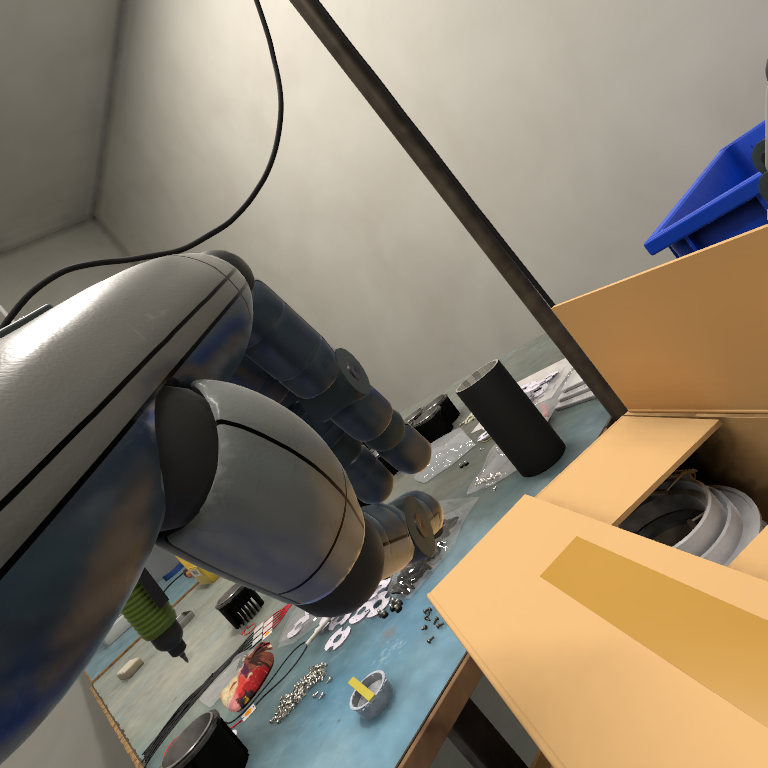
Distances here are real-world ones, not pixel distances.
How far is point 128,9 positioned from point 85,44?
23.3 cm

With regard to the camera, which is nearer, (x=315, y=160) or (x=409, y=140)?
(x=409, y=140)

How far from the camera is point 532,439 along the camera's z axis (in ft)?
2.190

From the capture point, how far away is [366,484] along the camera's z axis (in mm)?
178

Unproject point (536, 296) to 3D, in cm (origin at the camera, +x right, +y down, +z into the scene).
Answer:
(17.7, -10.1, 63.8)

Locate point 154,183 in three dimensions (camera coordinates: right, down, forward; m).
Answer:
(-1.172, -1.024, 2.811)

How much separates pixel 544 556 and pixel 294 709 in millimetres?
439

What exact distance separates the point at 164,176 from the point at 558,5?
206.2 centimetres

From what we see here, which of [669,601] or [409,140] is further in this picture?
[409,140]

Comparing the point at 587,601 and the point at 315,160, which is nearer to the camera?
the point at 587,601

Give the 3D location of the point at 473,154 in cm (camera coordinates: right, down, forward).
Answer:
(27.0, -69.1, 165.8)

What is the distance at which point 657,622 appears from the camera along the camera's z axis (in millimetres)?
204

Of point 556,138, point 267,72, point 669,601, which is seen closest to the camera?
point 669,601

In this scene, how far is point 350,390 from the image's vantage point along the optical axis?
0.488ft

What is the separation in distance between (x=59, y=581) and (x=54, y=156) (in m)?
3.302

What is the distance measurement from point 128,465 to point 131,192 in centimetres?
339.2

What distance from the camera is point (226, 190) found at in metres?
2.483

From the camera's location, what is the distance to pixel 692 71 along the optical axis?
1.229m

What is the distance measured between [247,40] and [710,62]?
4.901ft

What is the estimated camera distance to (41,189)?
2.861m

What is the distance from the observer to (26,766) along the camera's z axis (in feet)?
8.043

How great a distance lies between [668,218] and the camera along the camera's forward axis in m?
0.799

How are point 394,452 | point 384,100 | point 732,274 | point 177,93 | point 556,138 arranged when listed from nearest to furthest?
point 394,452
point 732,274
point 384,100
point 556,138
point 177,93
